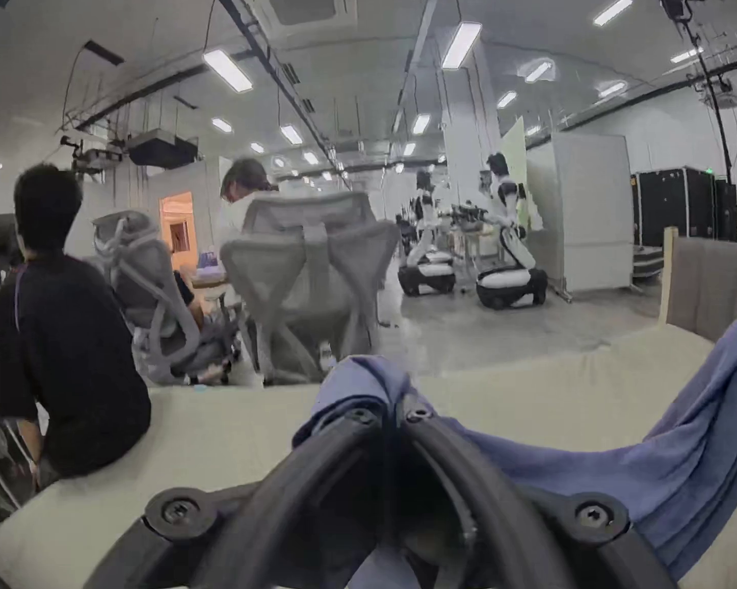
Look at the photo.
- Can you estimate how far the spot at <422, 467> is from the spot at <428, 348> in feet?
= 6.7
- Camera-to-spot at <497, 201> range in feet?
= 8.2
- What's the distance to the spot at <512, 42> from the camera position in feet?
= 13.4
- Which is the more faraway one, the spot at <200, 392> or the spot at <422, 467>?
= spot at <200, 392>
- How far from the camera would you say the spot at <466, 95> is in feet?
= 15.3
